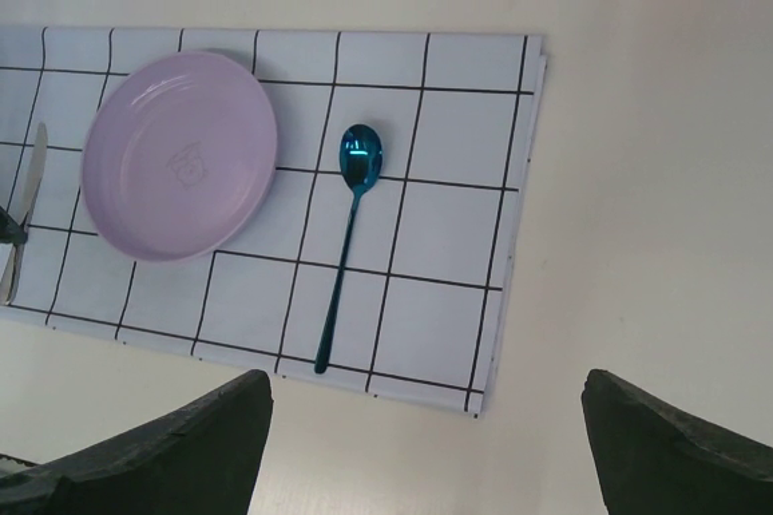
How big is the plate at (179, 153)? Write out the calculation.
True span ~ 19.2 cm
Endpoints: (179, 54), (179, 258)
Span in the image = 258 - 54 = 204 px
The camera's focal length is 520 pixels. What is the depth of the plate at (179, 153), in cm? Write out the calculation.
Distance = focal length * true span / span in the image = 520 * 19.2 / 204 = 48.9 cm
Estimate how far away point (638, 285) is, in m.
0.392
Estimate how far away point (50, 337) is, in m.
0.497
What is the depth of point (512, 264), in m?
0.413
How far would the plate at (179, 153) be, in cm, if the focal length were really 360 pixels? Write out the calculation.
Distance = focal length * true span / span in the image = 360 * 19.2 / 204 = 33.9 cm
